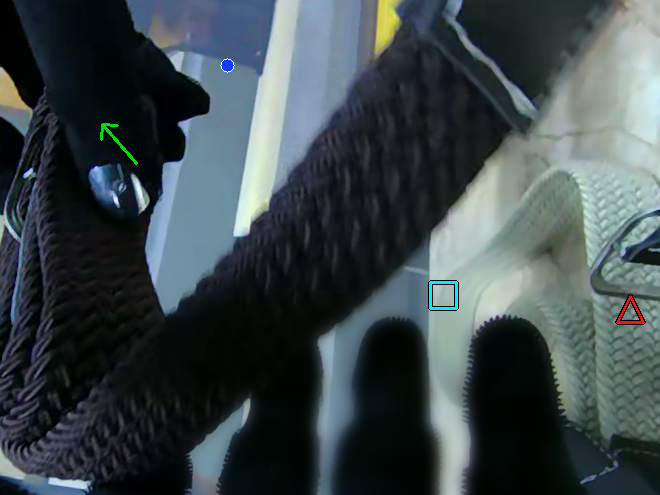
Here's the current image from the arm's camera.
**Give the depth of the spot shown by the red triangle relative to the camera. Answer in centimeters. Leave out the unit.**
23.2

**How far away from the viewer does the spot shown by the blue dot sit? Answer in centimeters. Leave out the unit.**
52.9

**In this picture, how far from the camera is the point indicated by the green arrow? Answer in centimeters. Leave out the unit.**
13.4

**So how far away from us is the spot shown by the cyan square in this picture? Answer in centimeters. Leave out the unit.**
40.2

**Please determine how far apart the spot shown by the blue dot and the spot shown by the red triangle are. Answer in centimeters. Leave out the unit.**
41.5

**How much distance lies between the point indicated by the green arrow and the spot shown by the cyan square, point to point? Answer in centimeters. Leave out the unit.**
30.6

